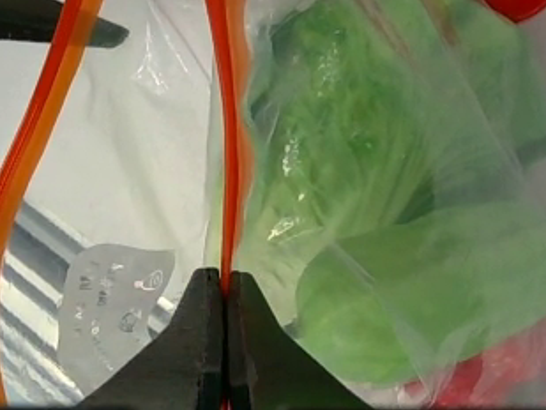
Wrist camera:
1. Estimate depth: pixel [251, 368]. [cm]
From the lens, pixel [251, 368] is about 9.0 cm away.
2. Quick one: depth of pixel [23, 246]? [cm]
From the viewpoint of this photo, pixel [23, 246] is 45.2 cm away.
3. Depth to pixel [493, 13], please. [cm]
Seen from the camera, pixel [493, 13] lies at a depth of 25.9 cm.
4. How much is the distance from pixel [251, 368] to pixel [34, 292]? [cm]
The distance from pixel [251, 368] to pixel [34, 292] is 39.9 cm.
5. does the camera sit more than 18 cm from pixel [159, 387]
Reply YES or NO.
NO
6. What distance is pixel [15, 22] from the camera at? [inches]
Pixel [15, 22] sits 8.2 in from the camera.
